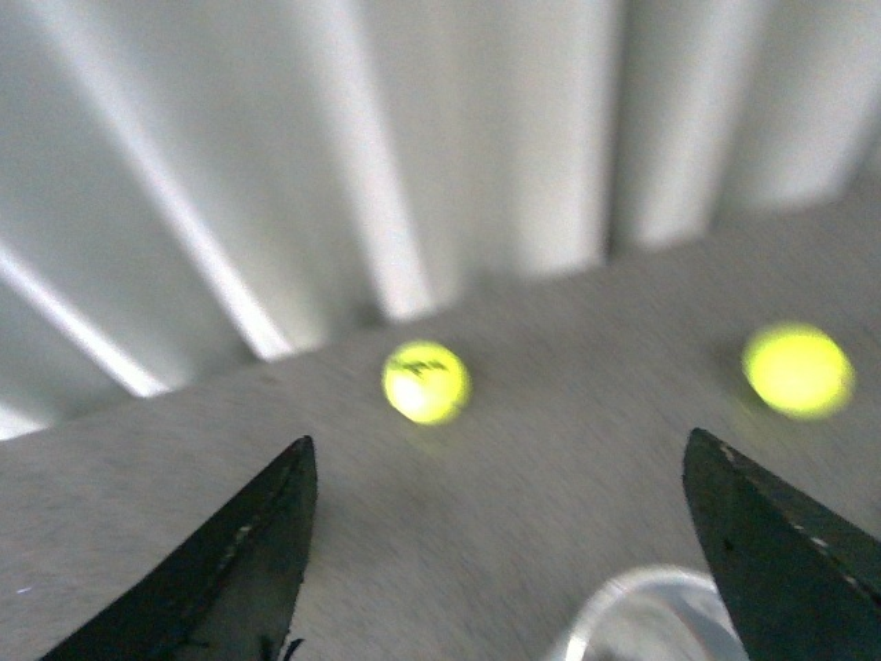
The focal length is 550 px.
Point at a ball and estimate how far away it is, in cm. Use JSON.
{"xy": [427, 384], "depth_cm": 45.9}
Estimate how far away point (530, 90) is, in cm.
42.5
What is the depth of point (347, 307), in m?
0.571
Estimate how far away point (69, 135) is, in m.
0.373
